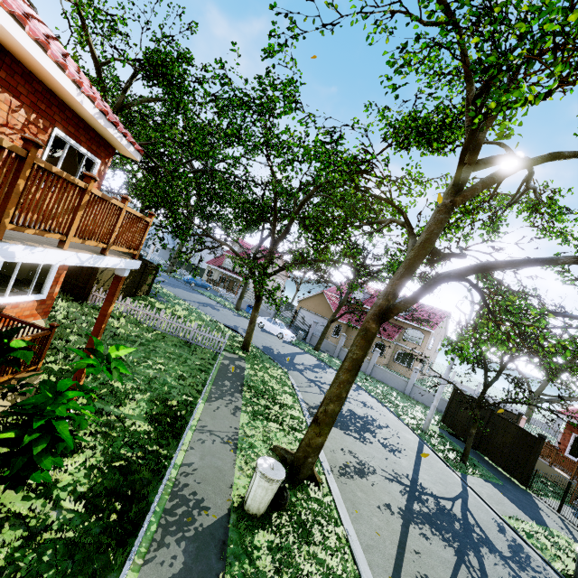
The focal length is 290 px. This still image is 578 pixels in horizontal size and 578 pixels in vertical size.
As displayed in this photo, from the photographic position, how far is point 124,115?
16938 mm

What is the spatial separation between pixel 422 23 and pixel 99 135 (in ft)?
30.5

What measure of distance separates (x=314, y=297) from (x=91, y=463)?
3287 centimetres

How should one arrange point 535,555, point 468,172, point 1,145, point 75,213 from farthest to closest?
point 535,555
point 468,172
point 75,213
point 1,145

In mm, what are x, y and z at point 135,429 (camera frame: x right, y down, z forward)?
(-3686, 3362, 6918)

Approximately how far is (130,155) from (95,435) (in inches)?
314

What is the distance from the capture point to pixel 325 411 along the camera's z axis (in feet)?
24.7

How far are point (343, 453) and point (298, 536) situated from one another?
15.5 ft

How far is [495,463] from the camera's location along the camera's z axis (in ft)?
50.0

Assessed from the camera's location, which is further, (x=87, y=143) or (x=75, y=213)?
(x=87, y=143)

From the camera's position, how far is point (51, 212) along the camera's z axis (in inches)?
139

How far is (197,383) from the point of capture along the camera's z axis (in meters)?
10.7

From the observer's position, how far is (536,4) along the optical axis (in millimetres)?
4082

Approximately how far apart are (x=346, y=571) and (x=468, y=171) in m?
9.57

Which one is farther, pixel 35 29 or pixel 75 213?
pixel 35 29

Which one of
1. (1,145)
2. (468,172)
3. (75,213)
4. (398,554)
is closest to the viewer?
(1,145)

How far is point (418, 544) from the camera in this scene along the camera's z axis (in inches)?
283

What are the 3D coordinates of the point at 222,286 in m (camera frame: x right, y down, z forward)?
(-11.12, -0.38, 48.41)

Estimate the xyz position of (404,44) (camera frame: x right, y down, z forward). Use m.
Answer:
(2.53, -5.37, 6.35)

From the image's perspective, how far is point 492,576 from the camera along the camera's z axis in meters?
7.10

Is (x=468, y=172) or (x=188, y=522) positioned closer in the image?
(x=188, y=522)

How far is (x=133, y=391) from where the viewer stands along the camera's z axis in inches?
328

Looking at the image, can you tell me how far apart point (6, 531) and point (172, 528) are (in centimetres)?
225
